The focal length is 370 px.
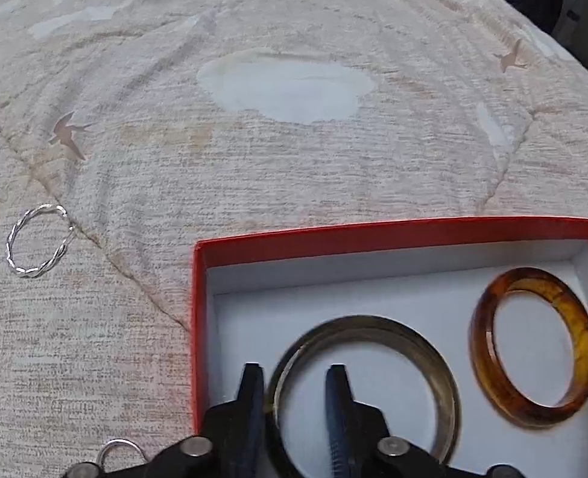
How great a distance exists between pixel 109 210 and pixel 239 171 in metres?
0.07

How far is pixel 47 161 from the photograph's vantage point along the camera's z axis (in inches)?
6.83

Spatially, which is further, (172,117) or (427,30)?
(427,30)

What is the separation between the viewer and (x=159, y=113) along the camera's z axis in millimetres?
198

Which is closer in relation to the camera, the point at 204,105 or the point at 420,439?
the point at 420,439

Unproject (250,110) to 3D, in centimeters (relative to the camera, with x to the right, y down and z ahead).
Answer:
(-2.5, -7.4, 20.4)

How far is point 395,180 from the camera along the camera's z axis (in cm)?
18.7

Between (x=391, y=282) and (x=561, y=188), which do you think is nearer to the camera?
(x=391, y=282)

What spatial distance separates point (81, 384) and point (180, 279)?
0.196 ft

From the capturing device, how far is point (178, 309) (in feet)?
0.46

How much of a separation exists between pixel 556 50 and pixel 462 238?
0.38 meters

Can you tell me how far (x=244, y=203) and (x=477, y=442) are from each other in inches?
5.80

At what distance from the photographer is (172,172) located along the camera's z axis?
175mm

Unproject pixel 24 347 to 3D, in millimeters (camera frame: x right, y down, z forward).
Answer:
(-114, 42, 122)

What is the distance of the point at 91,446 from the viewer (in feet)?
0.35

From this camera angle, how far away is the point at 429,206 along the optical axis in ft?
0.59

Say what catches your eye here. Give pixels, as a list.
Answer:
- dark bangle (442, 370)

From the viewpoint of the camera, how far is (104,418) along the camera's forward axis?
11.4cm
